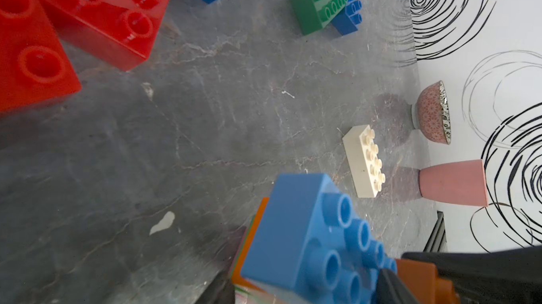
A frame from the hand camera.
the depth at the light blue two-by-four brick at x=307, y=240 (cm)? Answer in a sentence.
The camera sees the light blue two-by-four brick at x=307, y=240 at a depth of 7.0 cm.
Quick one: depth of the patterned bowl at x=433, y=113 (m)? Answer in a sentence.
Measured from the camera, the patterned bowl at x=433, y=113 is 0.480 m away.
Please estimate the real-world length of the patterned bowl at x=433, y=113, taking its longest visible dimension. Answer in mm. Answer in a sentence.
The real-world length of the patterned bowl at x=433, y=113 comes to approximately 99 mm.
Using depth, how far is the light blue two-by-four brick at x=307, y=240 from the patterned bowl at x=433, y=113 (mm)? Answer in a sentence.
Going straight from the light blue two-by-four brick at x=307, y=240 to the patterned bowl at x=433, y=113 covers 476 mm.
